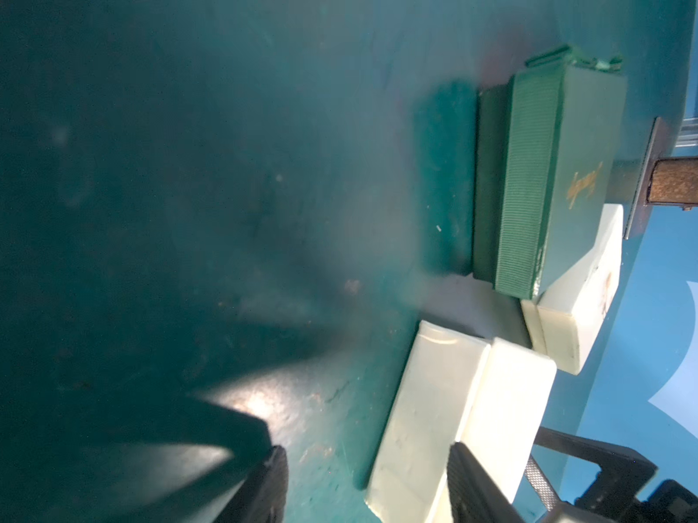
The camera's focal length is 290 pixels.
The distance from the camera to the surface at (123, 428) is 7 centimeters.
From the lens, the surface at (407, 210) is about 11 centimeters away.
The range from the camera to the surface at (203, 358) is 8 centimeters.
